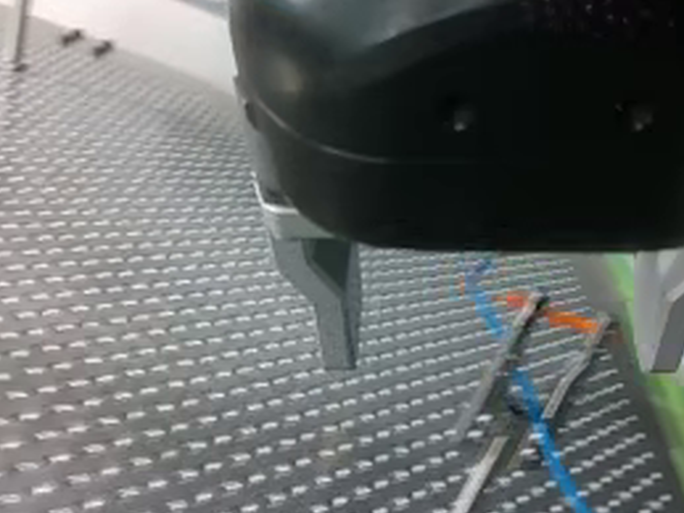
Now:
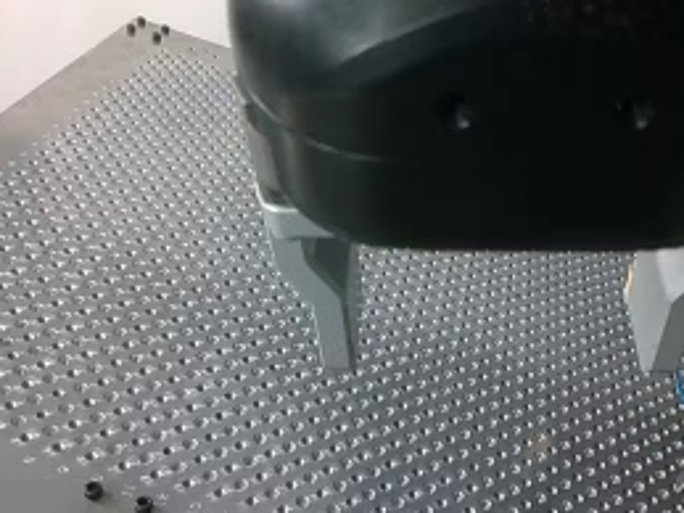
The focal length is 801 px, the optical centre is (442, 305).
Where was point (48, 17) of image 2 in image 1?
out of view
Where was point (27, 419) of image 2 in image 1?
out of view
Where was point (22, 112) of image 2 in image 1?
out of view
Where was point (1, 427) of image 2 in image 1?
out of view
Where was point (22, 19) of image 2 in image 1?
out of view
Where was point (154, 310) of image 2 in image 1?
out of view
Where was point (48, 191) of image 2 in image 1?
out of view
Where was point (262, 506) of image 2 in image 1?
out of view
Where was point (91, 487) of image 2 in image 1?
out of view
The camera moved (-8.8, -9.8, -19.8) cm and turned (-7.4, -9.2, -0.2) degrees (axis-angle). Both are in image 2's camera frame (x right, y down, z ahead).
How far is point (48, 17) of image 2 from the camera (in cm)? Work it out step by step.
Match in image 1: out of view, so can't triangulate
Depth ≈ 148.9 cm
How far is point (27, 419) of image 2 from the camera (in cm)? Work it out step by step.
Match in image 1: out of view, so can't triangulate
Depth ≈ 49.8 cm
